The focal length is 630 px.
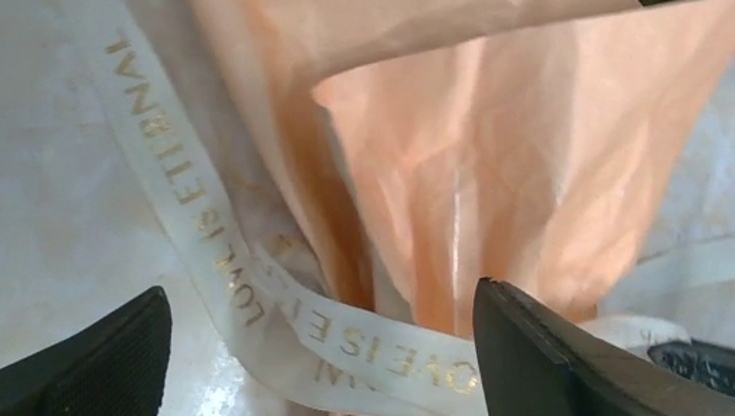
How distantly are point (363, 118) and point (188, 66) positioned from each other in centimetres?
6.4

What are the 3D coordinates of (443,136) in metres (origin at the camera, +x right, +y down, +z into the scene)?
(0.024, -0.023, 0.202)

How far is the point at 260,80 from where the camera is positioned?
0.192 metres

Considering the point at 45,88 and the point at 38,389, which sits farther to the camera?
the point at 45,88

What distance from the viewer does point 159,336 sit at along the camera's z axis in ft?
0.434

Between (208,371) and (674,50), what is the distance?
0.622ft

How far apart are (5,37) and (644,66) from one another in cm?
19.2

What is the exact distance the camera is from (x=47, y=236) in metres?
0.194

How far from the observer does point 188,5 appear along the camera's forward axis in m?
0.209

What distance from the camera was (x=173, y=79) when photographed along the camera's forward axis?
20.9 centimetres

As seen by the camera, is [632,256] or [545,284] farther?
[632,256]

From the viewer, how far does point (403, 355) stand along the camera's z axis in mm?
196

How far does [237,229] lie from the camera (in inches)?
8.93

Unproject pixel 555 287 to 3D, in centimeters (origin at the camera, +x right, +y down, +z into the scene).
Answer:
(6.6, 2.8, 22.5)

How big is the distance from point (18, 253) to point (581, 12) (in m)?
0.194

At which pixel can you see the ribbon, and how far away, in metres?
(183, 181), 0.215 metres

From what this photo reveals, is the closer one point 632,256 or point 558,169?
point 558,169

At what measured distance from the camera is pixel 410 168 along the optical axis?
0.206m
